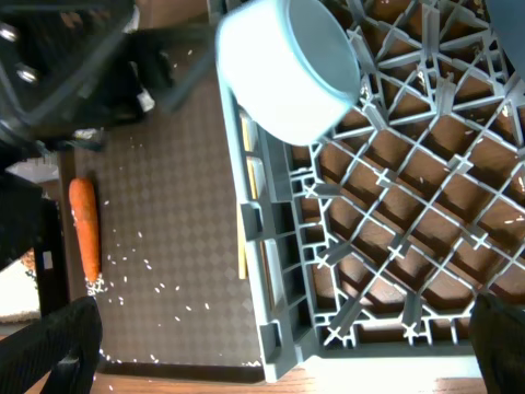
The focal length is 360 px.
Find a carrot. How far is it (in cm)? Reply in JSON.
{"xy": [82, 198], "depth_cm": 44.7}
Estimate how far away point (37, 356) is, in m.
0.07
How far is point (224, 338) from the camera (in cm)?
39.5
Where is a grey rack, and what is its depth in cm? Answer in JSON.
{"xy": [306, 329], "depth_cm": 33.3}
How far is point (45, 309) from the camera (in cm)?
45.7
